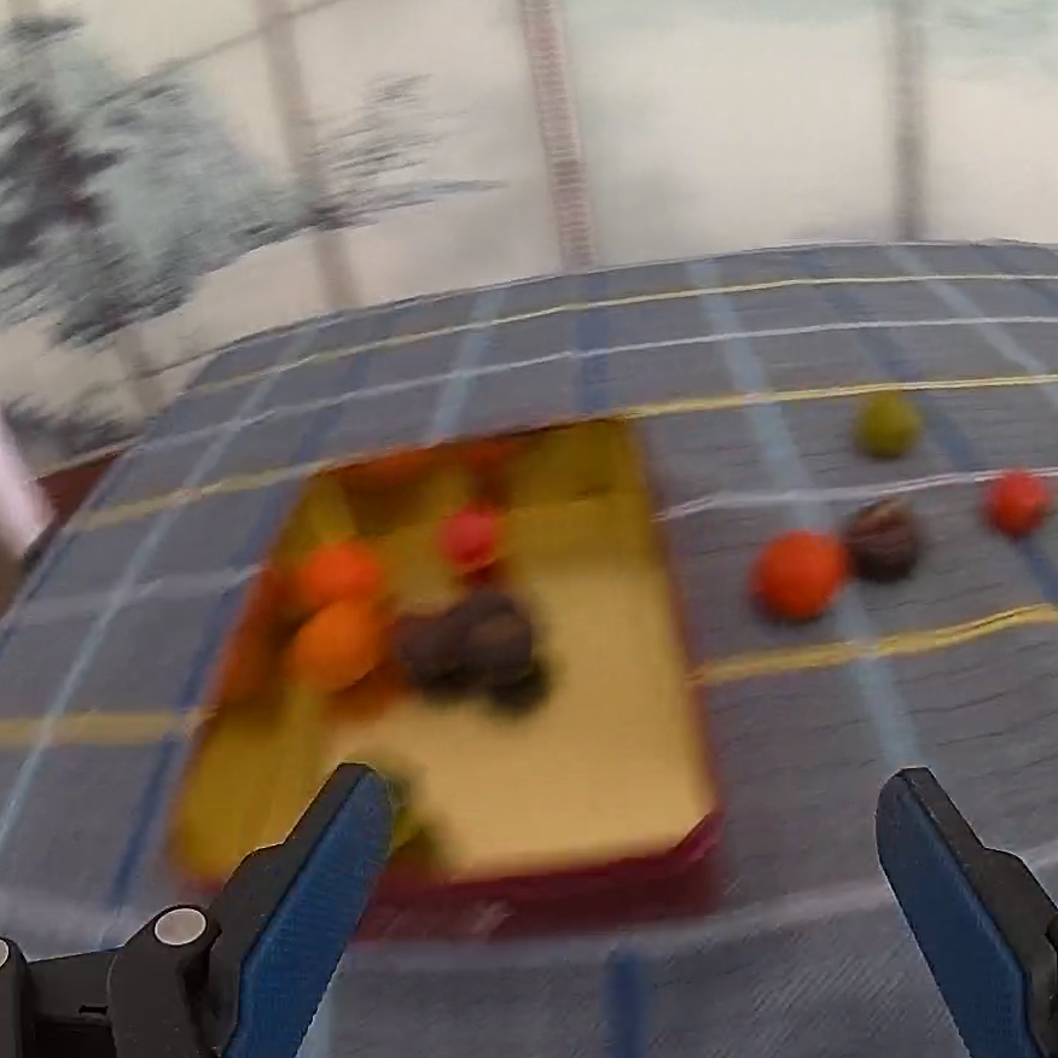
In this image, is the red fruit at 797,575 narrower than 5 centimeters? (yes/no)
Yes.

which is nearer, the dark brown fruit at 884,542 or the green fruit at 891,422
It looks like the dark brown fruit is nearer.

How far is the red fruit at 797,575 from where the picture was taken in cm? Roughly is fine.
The red fruit at 797,575 sits about 29 centimeters away.

